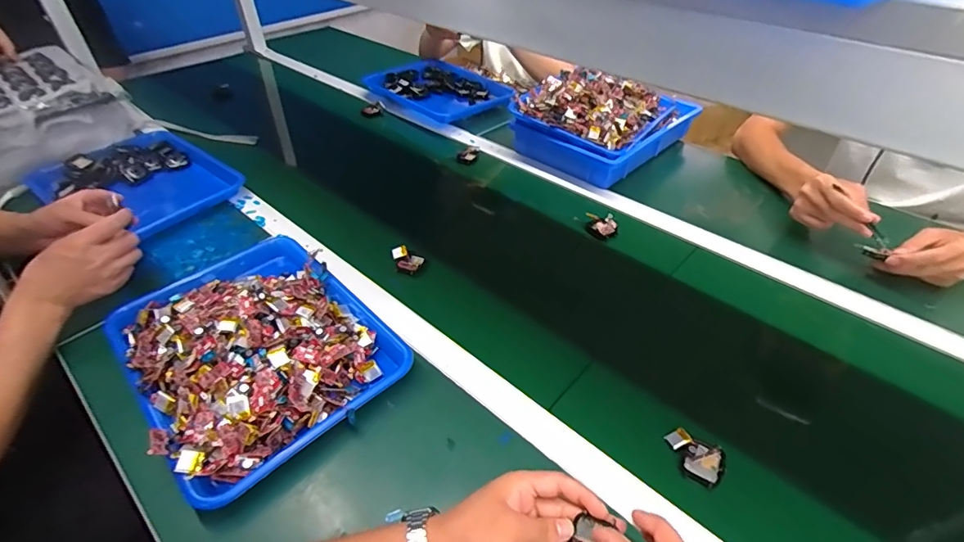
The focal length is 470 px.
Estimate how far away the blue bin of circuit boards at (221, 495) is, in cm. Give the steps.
Edge pixels: (147, 424), (373, 311)
Actual span ≈ 30.7 cm
Span in pixels = sqrt((373 - 147)^2 + (424 - 311)^2) = 253 px
Distance = focal length * actual span / span in pixels = 470 * 30.7 / 253 = 57.0 cm
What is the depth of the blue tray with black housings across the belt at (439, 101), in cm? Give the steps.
Edge pixels: (362, 79), (516, 94)
Actual span ≈ 38.8 cm
Span in pixels = sqrt((516 - 362)^2 + (94 - 79)^2) = 155 px
Distance = focal length * actual span / span in pixels = 470 * 38.8 / 155 = 117.7 cm
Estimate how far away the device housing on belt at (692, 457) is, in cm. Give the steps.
Edge pixels: (663, 438), (724, 473)
Actual span ≈ 7.2 cm
Span in pixels = sqrt((724 - 663)^2 + (473 - 438)^2) = 70 px
Distance = focal length * actual span / span in pixels = 470 * 7.2 / 70 = 48.3 cm
